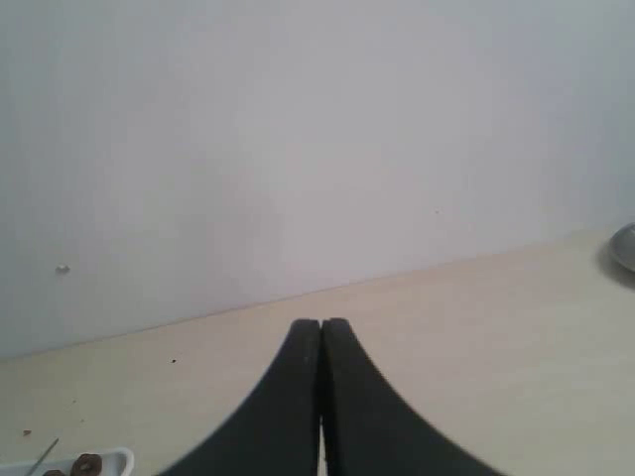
Q: Forward gap along the approach axis between gripper tips and the white tray at (117, 460), in centimeters?
A: 25.0 cm.
Q: Vertical offset of the white tray at (117, 460) w.r.t. gripper axis, gripper frame. Measure in centimeters.
A: Down 29.3 cm.
